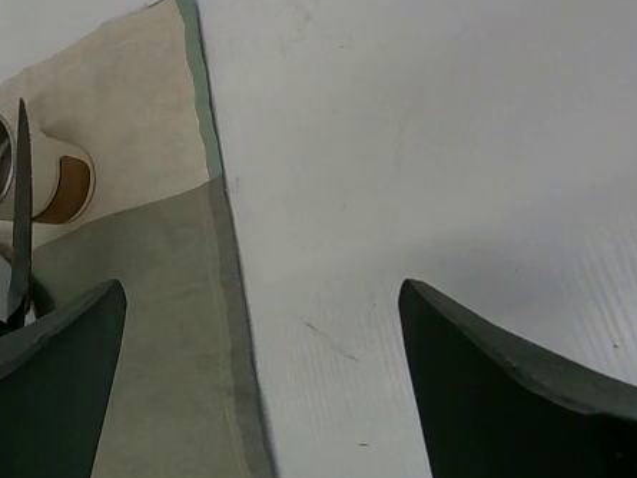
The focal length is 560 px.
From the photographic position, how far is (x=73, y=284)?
1.356ft

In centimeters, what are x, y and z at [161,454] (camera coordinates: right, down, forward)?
(-10.7, 14.7, 37.3)

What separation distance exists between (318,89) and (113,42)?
17.4 centimetres

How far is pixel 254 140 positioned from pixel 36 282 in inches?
8.45

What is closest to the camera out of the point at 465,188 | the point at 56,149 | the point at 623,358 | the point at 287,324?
the point at 623,358

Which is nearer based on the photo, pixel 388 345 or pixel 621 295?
pixel 621 295

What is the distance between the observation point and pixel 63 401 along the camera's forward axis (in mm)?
103

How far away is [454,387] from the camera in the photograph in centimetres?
11.1

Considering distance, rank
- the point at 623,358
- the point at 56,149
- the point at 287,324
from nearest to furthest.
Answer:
the point at 623,358, the point at 287,324, the point at 56,149

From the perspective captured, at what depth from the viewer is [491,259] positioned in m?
0.32

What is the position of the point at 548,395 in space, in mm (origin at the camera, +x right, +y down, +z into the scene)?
(31, 21, 79)

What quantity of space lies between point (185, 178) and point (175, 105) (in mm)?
55

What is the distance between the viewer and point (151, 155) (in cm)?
40.1

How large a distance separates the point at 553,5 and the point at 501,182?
0.10 meters

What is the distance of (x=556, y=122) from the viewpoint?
1.022 ft

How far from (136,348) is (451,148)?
0.25m

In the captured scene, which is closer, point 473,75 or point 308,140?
point 473,75

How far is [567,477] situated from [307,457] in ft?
0.97

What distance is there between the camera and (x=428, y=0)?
0.34 meters

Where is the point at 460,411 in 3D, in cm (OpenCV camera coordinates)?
(2.7, 3.3, 10.9)

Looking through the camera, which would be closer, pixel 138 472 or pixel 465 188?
pixel 465 188

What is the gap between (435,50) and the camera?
1.112 ft

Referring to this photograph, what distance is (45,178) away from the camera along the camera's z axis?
0.37 m
